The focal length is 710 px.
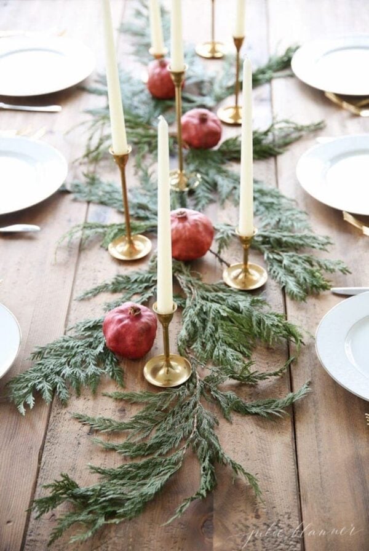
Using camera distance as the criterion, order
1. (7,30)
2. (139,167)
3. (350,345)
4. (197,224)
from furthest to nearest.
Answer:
(7,30)
(139,167)
(197,224)
(350,345)

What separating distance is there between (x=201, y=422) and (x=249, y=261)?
0.42 meters

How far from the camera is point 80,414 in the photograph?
1040 mm

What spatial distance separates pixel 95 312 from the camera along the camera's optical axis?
1.23 metres

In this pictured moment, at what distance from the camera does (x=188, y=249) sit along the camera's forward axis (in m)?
1.29

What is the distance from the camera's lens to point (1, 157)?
1.56m

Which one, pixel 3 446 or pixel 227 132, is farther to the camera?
pixel 227 132

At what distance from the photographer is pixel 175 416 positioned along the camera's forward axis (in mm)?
1029

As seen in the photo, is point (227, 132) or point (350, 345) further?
point (227, 132)

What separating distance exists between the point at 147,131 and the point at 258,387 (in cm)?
82

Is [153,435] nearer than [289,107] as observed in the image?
Yes

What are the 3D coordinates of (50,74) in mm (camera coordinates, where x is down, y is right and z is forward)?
(-530, -354, 1868)

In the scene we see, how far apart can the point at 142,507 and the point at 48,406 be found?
237 millimetres

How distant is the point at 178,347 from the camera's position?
115cm

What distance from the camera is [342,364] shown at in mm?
1057

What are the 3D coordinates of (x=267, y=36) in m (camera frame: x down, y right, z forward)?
(-0.69, 0.24, 2.05)

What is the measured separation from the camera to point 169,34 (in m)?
2.05

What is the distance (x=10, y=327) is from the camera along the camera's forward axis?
113cm

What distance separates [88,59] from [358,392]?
4.17 ft

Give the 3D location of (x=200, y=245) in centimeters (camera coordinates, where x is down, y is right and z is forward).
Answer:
(-6, 3, 129)

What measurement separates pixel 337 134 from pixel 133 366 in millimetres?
843

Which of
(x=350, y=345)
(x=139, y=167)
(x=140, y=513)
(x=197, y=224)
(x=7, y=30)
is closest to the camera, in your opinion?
(x=140, y=513)

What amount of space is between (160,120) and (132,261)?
528 millimetres
